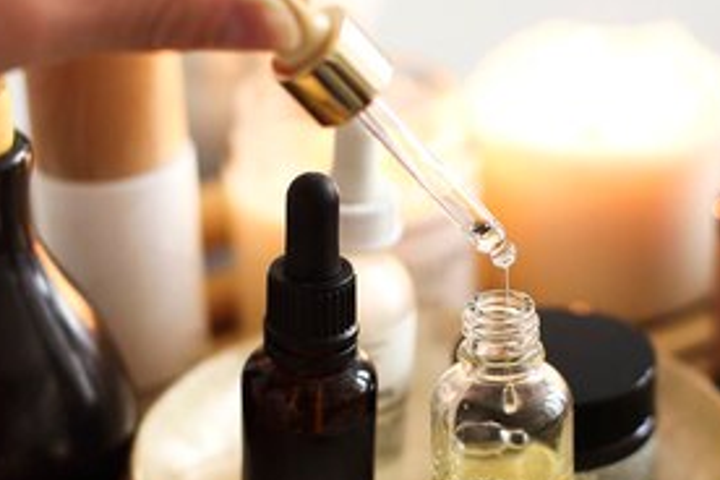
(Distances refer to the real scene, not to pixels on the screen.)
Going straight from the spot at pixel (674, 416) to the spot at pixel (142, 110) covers 157 millimeters.
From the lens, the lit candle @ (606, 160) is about 824 millimeters away.
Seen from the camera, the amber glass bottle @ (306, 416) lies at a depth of 670 millimeters.
